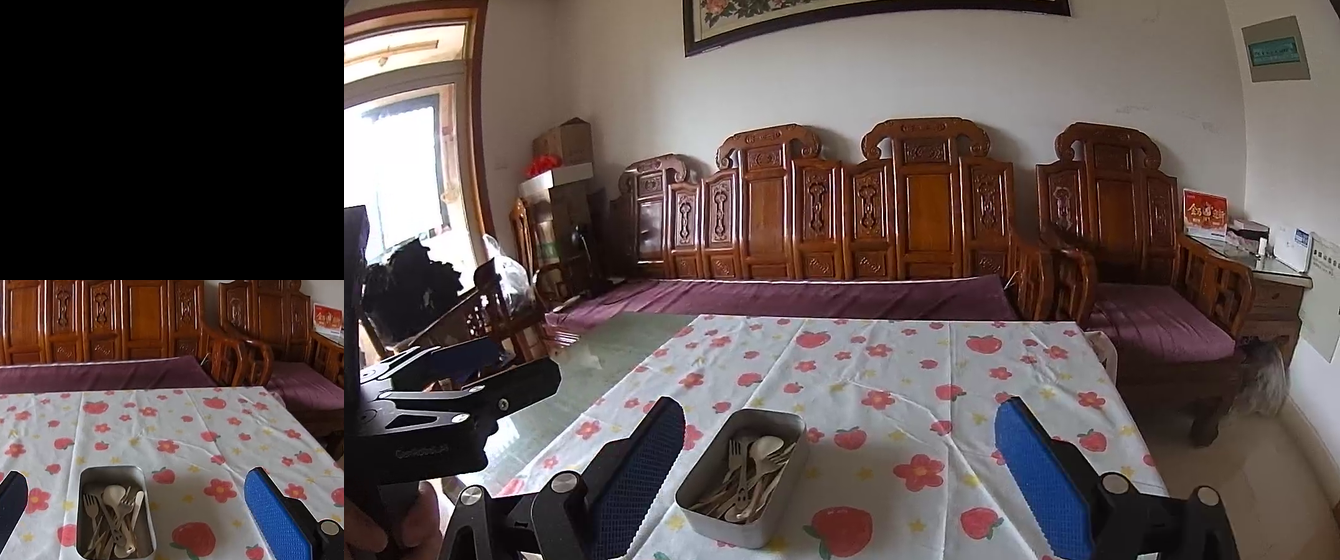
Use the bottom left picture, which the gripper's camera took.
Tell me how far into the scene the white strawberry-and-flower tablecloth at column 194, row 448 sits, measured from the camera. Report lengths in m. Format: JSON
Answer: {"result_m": 0.670}
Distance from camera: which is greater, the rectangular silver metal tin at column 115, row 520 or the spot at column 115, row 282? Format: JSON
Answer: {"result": "spot at column 115, row 282"}
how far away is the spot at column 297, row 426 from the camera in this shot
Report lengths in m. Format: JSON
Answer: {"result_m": 0.791}
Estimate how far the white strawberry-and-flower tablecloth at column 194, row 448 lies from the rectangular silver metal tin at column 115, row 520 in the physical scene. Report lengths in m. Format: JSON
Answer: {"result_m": 0.284}
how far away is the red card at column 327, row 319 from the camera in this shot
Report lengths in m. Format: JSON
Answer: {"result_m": 1.622}
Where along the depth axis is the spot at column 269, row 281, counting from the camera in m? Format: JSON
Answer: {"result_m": 1.482}
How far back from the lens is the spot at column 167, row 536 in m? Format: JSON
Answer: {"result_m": 0.451}
